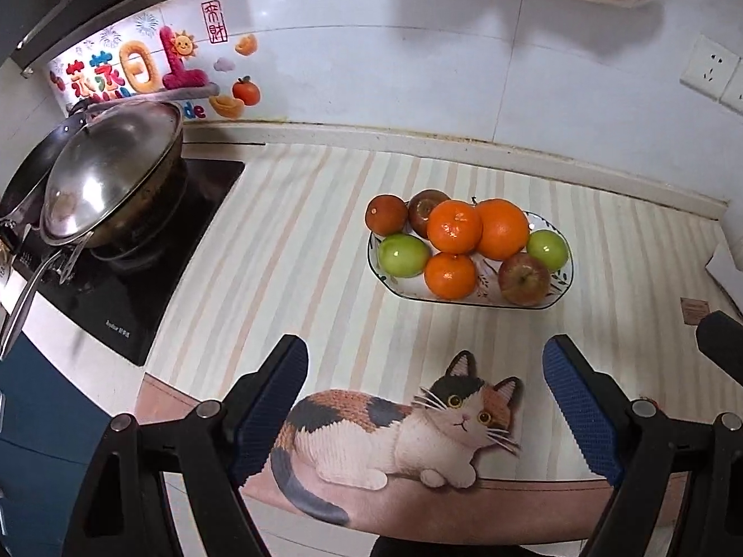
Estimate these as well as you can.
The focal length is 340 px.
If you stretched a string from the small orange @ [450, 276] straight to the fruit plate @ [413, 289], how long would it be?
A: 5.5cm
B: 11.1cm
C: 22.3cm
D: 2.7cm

A: 5.5cm

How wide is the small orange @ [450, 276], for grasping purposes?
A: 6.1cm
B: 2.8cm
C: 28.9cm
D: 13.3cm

A: 6.1cm

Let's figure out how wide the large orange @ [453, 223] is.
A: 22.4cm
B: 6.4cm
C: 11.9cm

B: 6.4cm

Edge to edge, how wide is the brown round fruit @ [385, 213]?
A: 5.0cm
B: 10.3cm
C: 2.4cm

A: 5.0cm

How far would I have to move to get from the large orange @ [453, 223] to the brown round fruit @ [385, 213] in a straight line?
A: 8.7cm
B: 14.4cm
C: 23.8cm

A: 8.7cm

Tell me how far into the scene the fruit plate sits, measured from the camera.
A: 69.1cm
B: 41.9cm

B: 41.9cm

